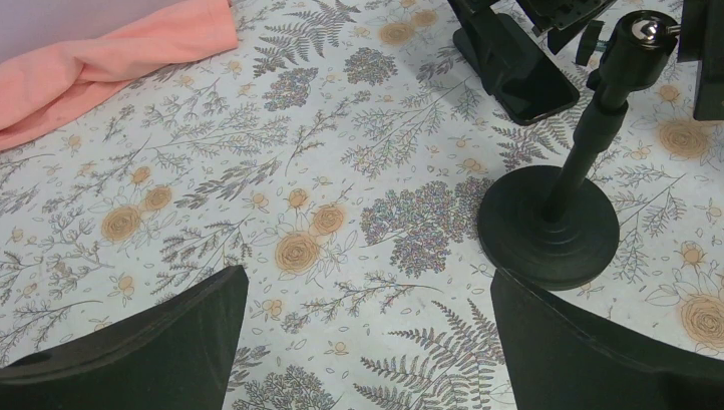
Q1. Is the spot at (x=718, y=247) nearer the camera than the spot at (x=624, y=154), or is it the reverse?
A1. spot at (x=718, y=247)

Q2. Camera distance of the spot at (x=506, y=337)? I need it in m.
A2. 0.130

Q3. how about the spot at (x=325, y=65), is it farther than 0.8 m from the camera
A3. no

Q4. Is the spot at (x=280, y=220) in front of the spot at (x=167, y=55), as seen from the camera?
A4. yes

